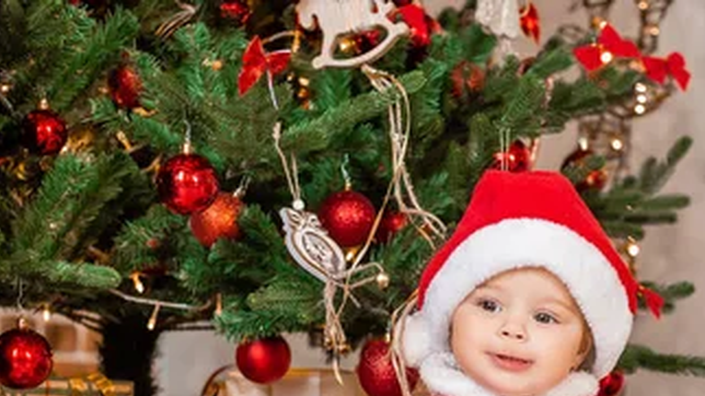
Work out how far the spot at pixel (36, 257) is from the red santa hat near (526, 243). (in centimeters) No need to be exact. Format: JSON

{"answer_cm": 47}

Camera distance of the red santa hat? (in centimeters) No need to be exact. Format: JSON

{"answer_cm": 214}

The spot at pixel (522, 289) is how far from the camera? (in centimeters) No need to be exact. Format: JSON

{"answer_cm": 216}

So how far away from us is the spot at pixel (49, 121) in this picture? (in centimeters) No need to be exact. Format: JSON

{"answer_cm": 229}

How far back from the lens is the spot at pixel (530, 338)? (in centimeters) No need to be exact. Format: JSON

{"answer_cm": 216}

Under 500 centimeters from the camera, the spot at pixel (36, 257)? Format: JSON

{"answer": true}

